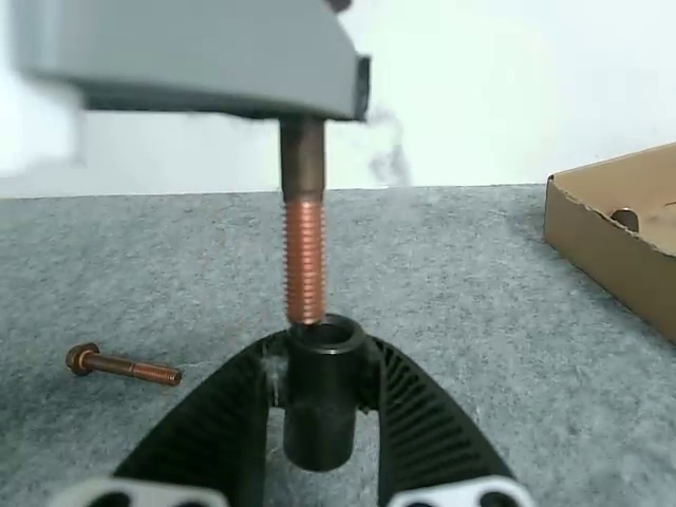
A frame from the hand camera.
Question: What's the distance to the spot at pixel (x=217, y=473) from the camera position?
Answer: Close to 0.080 meters.

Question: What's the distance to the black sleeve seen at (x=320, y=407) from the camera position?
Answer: Close to 0.108 meters.

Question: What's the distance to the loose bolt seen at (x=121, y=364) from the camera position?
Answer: Close to 0.283 meters.

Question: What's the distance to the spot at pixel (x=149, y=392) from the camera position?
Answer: Close to 0.271 meters.

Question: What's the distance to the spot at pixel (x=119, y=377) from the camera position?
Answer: Close to 0.285 meters.

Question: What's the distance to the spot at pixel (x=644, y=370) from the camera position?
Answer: Close to 0.243 meters.

